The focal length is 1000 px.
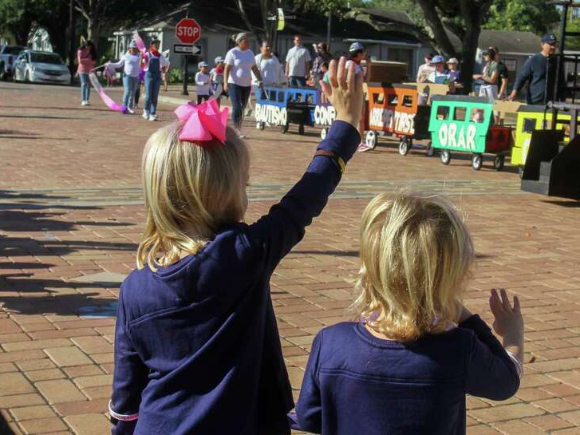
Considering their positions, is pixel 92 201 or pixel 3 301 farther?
pixel 92 201

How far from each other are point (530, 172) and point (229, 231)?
33.7 feet

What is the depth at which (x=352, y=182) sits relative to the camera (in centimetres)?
1315

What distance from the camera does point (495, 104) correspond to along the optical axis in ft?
52.9

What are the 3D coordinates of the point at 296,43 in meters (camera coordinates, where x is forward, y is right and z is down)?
(21.76, 0.14, -3.80)

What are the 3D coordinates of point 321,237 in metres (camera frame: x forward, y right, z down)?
(9.14, 0.29, 0.18)

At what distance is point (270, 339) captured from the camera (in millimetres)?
2662

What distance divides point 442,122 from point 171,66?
4215 cm

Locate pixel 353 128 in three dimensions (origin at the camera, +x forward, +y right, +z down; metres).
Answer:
(2.82, 0.18, -0.25)

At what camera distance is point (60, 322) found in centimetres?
605

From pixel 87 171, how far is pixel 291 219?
10.7m

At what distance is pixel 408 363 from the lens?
7.52ft

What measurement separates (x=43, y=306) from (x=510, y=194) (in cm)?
775

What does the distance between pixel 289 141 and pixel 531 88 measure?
5427 mm

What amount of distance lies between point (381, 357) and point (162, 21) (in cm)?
5746

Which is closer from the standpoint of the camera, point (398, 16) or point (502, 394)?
point (502, 394)

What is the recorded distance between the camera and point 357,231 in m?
9.32

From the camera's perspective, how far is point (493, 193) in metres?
12.7

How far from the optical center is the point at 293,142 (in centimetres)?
1845

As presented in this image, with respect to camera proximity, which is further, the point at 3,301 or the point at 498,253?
the point at 498,253

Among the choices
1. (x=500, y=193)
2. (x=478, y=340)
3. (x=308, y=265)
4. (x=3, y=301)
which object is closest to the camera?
(x=478, y=340)

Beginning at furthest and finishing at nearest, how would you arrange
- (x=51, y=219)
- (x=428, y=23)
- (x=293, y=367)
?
(x=428, y=23), (x=51, y=219), (x=293, y=367)

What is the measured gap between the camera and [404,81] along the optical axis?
69.0ft
